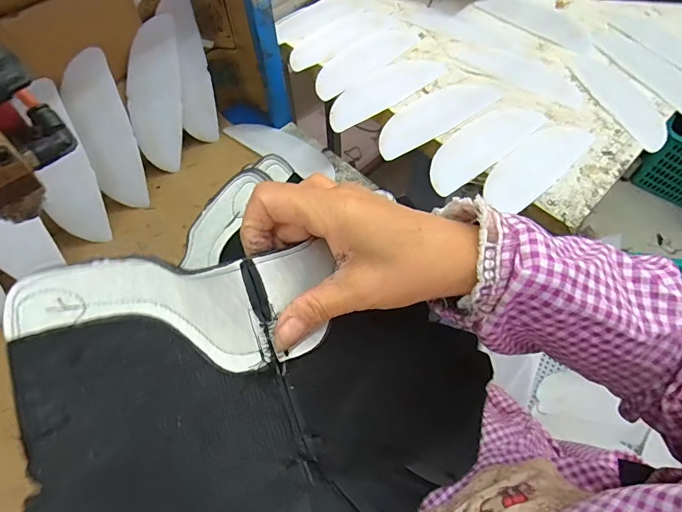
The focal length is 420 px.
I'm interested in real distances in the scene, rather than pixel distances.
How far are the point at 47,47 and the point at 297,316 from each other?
0.44 metres

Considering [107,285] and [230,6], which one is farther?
[230,6]

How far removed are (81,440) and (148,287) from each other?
87 mm

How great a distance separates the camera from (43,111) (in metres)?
0.22

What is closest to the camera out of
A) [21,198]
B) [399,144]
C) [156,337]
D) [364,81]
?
[21,198]

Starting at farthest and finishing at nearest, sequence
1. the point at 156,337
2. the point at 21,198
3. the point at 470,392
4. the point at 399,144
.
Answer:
the point at 399,144 → the point at 470,392 → the point at 156,337 → the point at 21,198

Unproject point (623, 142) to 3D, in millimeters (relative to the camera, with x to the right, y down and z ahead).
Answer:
(368, -147, 550)

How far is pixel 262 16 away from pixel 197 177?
0.761 feet

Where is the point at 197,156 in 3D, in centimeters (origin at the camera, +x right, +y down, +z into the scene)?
(-21.5, -14.9, 63.2)

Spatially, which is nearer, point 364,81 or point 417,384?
point 417,384

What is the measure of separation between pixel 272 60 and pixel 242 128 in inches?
4.96

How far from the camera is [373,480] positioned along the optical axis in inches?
9.89

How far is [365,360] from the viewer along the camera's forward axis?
0.920 feet

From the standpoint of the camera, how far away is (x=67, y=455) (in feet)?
0.74

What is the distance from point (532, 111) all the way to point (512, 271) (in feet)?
1.46

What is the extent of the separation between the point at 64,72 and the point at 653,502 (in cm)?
62.6

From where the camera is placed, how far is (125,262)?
25.0 cm

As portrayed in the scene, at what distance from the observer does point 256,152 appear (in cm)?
63.4

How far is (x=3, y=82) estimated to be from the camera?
0.19 m

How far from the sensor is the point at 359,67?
0.62 m

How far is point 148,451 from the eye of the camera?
0.22 m

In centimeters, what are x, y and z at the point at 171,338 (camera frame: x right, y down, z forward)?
(-9.8, 4.8, 24.5)

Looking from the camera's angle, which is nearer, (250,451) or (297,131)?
(250,451)
